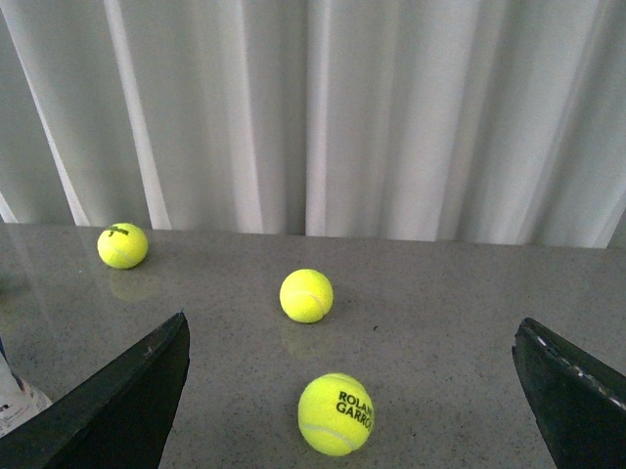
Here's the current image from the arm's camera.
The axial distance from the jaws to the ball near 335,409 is 134 millimetres.
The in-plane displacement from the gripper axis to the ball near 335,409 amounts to 10 millimetres right and 217 millimetres down.
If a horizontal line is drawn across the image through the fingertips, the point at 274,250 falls above it.
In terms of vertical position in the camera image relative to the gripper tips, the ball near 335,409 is further down.
